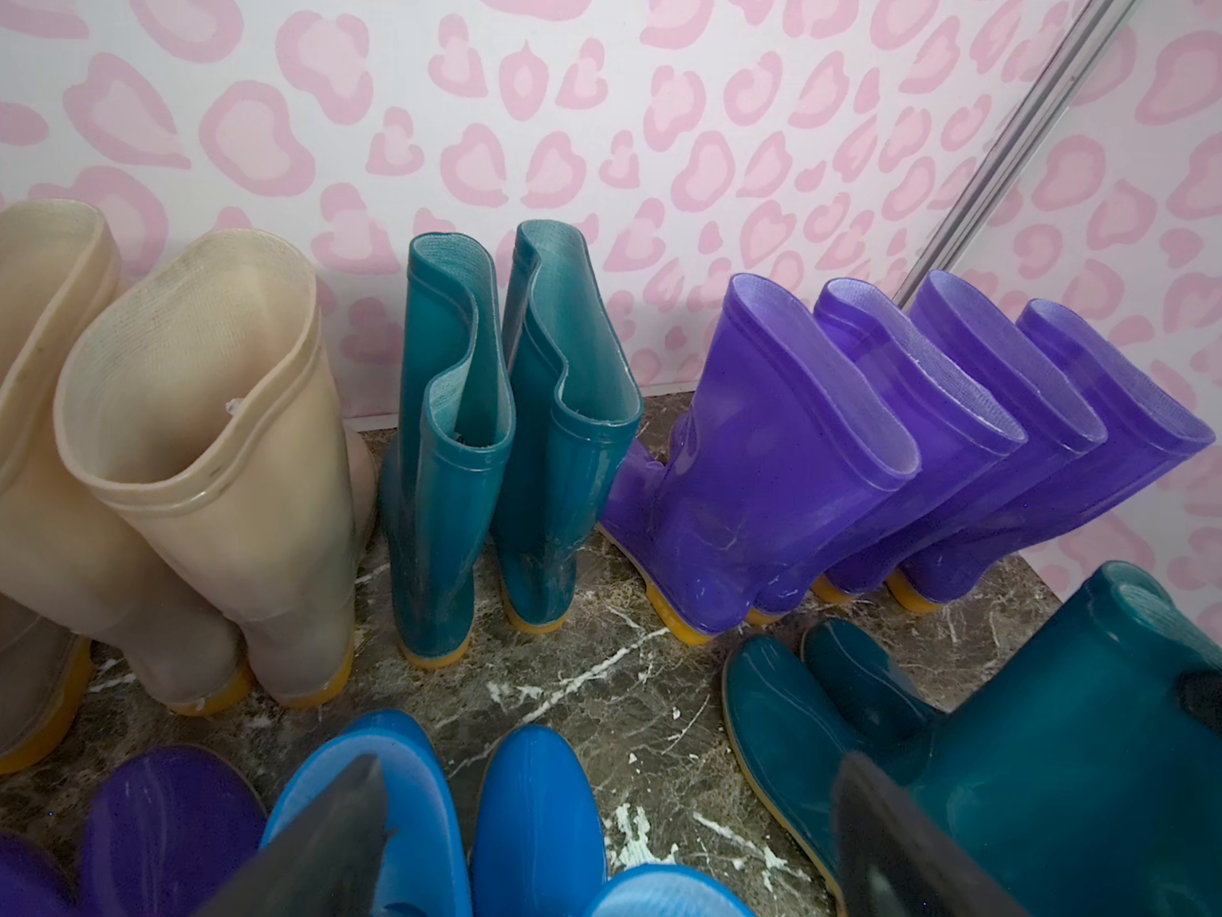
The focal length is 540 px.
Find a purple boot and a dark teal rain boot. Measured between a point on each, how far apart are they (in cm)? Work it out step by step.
Purple boot: at (796, 453), depth ≈ 31.6 cm
Dark teal rain boot: at (573, 381), depth ≈ 25.7 cm
Gap in the image plane ≈ 13.2 cm
Depth gap = 31.6 − 25.7 = 5.9 cm
Straight-line distance = √(gap in the image plane² + depth gap²) = √(13.2² + 5.9²) = 14.5 cm
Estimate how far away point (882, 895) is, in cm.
8.0
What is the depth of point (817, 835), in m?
0.381
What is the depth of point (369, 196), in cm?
44.3
